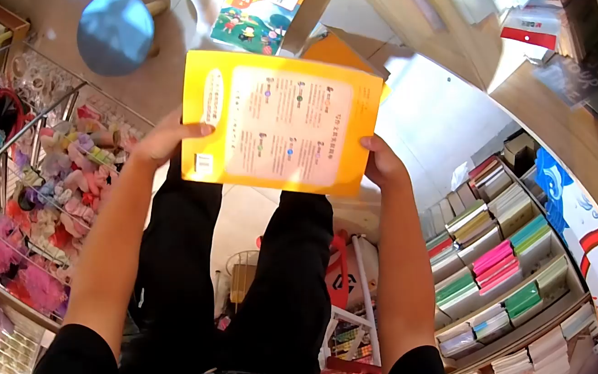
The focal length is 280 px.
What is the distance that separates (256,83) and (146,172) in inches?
8.43

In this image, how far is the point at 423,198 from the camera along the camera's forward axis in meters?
1.350

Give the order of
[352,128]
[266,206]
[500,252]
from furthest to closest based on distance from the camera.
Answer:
[266,206], [500,252], [352,128]

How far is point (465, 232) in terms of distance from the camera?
1104mm

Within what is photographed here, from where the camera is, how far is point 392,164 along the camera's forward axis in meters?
0.448

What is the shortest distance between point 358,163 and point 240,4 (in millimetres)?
531

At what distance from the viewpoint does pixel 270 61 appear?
38.0 cm

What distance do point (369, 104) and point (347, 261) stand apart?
3.530ft

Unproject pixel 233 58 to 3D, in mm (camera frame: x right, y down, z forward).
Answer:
(-91, -189, 372)

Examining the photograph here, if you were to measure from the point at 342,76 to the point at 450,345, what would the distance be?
1.087 m

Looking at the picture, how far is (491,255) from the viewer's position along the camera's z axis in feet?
3.116

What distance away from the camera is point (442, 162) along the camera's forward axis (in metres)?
1.200

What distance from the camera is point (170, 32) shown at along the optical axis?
0.762m

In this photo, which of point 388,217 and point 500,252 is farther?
point 500,252

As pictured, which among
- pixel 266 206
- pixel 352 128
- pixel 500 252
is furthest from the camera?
pixel 266 206

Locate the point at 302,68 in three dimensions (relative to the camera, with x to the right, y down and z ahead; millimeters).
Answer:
(9, -174, 389)

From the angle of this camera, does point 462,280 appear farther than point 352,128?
Yes

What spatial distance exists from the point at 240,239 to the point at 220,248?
0.680 feet

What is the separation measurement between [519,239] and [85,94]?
67.81 inches

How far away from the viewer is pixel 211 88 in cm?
38.1

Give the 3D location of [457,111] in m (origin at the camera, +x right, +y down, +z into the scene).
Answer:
(0.691, -0.324, 1.035)

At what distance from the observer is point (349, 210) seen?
132.1cm
